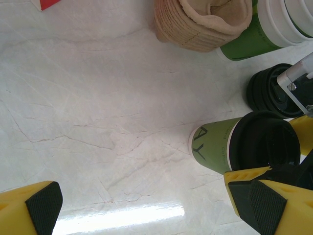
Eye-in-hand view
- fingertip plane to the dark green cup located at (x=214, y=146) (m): 0.119
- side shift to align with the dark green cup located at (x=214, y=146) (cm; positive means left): -7.1
